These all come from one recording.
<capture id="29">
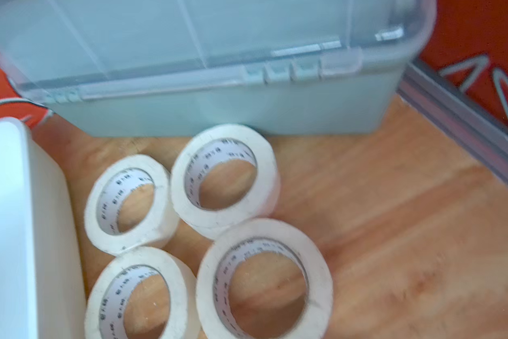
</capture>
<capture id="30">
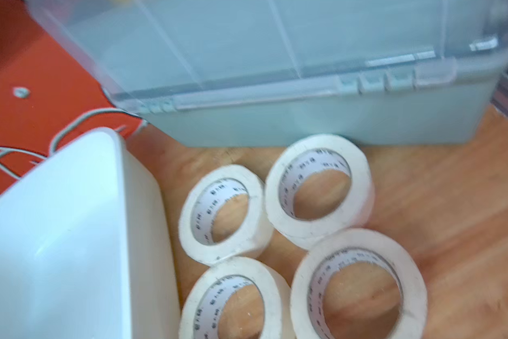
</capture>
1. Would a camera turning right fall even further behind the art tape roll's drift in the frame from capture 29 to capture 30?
No.
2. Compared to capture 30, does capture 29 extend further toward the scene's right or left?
Right.
